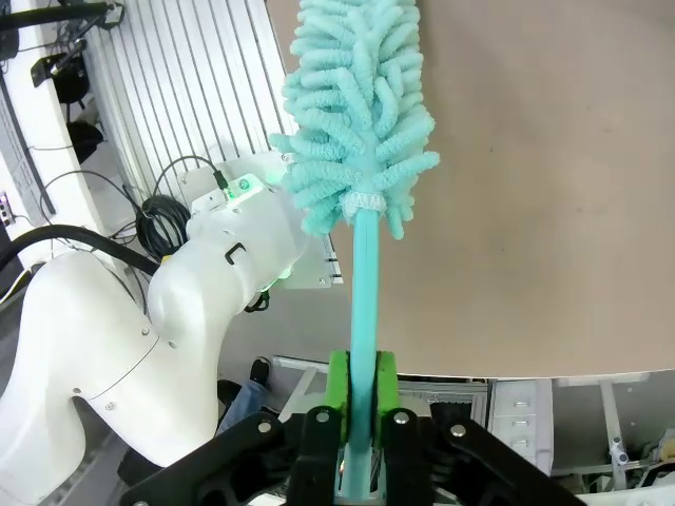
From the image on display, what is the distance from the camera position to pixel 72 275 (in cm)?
25.6

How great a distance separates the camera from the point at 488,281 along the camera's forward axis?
38.0cm

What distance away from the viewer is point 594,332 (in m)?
0.352

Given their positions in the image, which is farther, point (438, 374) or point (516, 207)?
point (438, 374)

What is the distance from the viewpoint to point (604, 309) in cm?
33.4

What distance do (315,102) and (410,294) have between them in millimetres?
325

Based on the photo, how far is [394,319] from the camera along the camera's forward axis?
0.460 m

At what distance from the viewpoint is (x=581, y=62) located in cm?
23.3

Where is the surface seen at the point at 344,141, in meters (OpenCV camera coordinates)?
(0.006, -0.044, 0.136)

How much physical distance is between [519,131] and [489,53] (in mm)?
71

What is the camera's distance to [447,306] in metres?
0.418

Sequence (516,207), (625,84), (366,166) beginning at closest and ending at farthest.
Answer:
(366,166) < (625,84) < (516,207)

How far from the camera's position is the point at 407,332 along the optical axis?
46.3 cm

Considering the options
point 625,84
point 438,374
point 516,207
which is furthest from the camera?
point 438,374

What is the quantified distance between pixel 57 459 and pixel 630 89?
22.03 inches

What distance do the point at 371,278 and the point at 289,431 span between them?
6.1 cm

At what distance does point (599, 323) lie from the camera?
13.54 inches

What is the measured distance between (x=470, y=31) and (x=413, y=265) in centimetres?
24.3

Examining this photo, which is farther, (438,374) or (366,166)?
(438,374)

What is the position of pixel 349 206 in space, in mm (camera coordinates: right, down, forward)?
(8, -21, 140)

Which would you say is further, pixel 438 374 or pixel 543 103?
pixel 438 374

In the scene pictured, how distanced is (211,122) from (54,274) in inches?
16.06

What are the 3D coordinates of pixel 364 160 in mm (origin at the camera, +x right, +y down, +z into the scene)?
(13, -37, 138)
